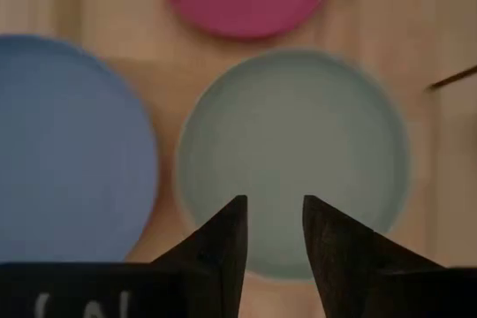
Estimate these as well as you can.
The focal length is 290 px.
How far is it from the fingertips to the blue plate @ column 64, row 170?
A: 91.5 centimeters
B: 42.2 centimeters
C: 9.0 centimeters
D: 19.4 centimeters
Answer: D
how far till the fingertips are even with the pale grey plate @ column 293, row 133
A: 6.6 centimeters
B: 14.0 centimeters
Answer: B
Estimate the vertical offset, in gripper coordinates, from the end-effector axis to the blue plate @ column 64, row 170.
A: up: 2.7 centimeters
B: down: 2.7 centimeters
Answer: B
